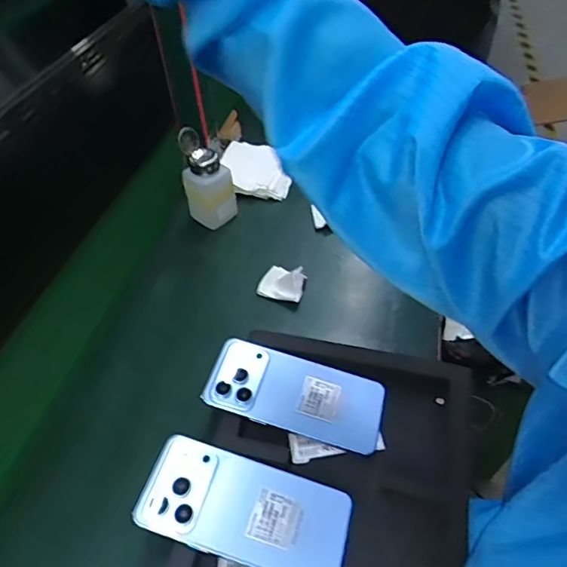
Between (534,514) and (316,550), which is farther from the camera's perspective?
(316,550)

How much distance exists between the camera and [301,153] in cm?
27.4

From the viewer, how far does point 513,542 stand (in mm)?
265

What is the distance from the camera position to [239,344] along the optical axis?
48.6cm

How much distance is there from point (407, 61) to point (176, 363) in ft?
1.315

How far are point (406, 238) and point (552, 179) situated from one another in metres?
0.082

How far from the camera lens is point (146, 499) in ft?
1.250

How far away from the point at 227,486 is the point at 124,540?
10.0 cm

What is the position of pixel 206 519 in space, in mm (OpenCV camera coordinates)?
(-60, 184, 379)

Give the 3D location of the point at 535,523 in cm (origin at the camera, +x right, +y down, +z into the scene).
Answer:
(13.2, 12.5, 25.4)

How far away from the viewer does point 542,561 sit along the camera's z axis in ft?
0.791

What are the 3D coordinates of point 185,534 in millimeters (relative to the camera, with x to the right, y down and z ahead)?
(-75, 191, 370)

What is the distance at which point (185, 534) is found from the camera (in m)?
0.370

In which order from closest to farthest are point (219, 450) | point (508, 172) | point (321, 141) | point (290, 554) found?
point (508, 172)
point (321, 141)
point (290, 554)
point (219, 450)

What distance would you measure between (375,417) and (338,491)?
7.8 centimetres

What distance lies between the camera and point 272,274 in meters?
0.599

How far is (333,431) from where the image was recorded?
0.439 m

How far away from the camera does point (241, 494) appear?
0.394 metres

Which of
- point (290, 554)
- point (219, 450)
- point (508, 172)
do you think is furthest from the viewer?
point (219, 450)

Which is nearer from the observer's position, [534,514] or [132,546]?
[534,514]

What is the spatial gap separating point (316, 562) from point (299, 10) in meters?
0.373

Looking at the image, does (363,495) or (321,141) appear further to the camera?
(363,495)

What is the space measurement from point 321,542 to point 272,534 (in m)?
0.039
